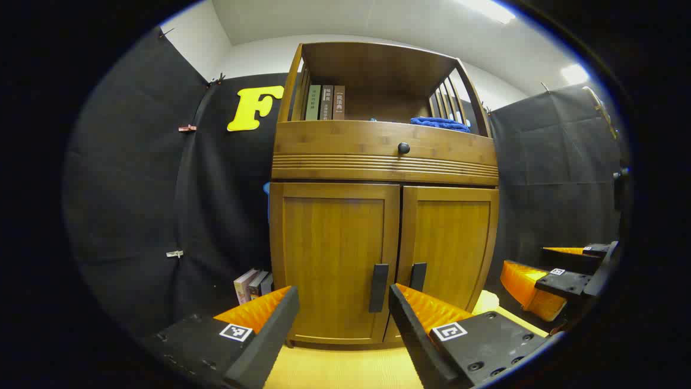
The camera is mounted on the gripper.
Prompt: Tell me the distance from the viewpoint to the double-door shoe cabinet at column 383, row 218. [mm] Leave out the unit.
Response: 390

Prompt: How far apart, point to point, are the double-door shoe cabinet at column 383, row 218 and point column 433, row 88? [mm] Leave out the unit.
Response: 774

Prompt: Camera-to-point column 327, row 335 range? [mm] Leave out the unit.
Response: 390

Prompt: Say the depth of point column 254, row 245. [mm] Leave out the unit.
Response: 799

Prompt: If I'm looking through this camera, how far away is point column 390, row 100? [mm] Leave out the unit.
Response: 797

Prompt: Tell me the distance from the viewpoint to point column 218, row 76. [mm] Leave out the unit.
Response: 788

